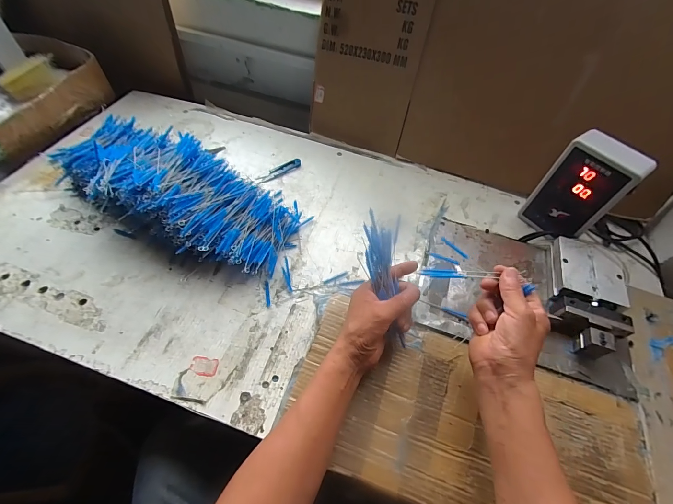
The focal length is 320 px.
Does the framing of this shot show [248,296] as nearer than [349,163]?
Yes

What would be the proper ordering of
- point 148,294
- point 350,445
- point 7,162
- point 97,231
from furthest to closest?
point 7,162 > point 97,231 > point 148,294 > point 350,445

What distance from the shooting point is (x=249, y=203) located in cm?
53.3

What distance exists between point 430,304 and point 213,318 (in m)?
0.34

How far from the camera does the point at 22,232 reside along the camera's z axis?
1.809 ft

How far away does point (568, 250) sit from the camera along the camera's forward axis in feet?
1.78

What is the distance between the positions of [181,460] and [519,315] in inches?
18.83

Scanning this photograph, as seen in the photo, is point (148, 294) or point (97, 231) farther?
point (97, 231)

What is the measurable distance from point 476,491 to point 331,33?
0.81 metres

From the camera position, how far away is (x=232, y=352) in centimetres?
45.3

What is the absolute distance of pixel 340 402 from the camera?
14.99 inches

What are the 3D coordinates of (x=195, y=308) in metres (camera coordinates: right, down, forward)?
(-0.216, 0.087, 0.487)

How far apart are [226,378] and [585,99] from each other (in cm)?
77.3

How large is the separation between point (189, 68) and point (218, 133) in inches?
10.22

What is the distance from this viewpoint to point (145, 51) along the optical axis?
37.61 inches

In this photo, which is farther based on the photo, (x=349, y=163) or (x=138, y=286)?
(x=349, y=163)

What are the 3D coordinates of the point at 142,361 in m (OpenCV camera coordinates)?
(-0.267, 0.151, 0.438)

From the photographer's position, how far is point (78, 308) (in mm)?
477

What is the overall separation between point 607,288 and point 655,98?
360mm

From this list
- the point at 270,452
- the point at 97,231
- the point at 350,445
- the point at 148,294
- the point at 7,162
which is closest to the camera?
the point at 270,452

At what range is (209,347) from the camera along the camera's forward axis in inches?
17.92

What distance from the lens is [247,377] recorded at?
435 millimetres

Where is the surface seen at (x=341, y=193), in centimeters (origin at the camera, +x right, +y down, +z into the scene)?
(1.0, -12.0, 65.5)
